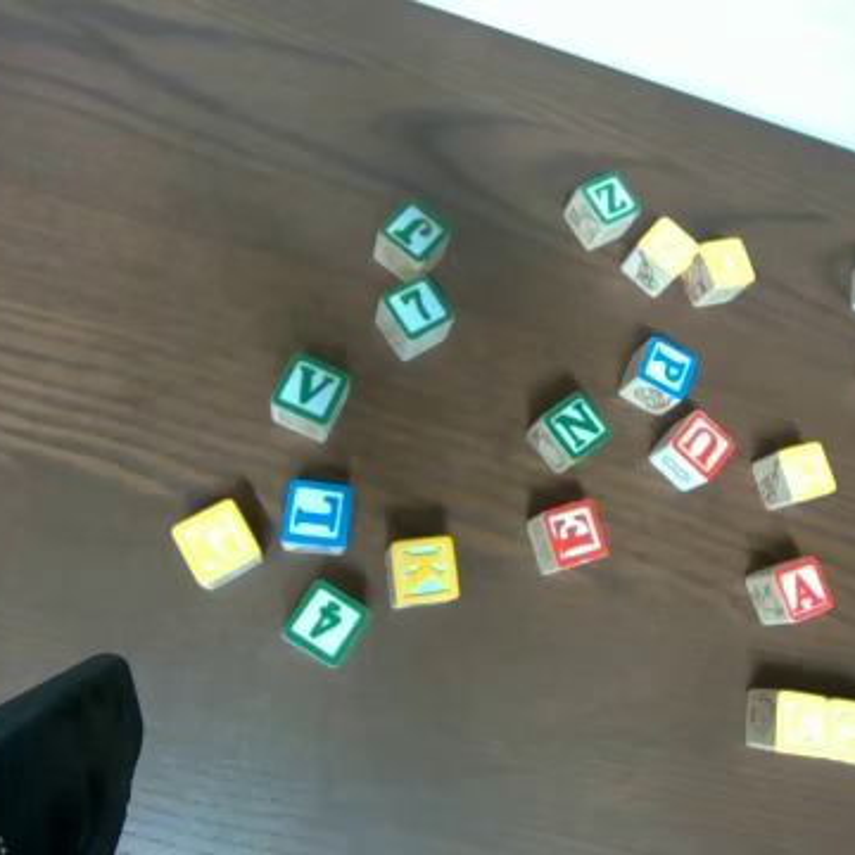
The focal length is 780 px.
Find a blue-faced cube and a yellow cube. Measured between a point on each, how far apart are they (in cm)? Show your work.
Blue-faced cube: pixel (321, 502), depth ≈ 36.7 cm
Yellow cube: pixel (217, 542), depth ≈ 35.1 cm
Difference across the image ≈ 4.7 cm
Depth difference = 36.7 - 35.1 = 1.6 cm
Distance = sqrt(difference across the image^2 + depth difference^2) = sqrt(4.7^2 + 1.6^2) = 5.0 cm
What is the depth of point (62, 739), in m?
0.080
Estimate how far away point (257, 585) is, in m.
0.378
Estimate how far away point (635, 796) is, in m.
0.394
